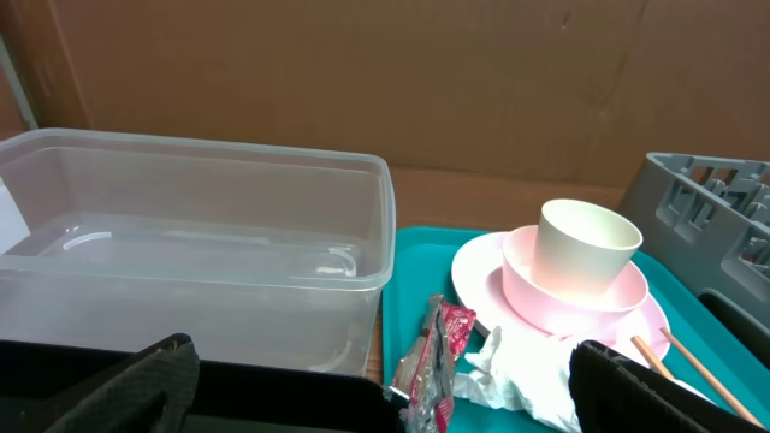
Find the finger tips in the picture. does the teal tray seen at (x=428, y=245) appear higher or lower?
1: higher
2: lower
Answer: 1: higher
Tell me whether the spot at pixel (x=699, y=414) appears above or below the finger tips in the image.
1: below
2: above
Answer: 1: below
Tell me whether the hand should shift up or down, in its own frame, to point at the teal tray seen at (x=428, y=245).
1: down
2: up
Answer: 1: down
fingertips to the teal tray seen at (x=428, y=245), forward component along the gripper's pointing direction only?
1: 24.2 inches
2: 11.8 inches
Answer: 2: 11.8 inches
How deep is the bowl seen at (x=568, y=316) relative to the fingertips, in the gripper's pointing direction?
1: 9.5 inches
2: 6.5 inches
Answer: 2: 6.5 inches
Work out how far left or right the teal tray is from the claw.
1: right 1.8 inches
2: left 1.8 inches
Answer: 1: right 1.8 inches
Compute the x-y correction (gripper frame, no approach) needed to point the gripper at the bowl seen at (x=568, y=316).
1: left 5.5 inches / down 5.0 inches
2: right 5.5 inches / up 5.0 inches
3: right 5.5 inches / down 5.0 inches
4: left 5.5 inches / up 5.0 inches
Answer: 3: right 5.5 inches / down 5.0 inches
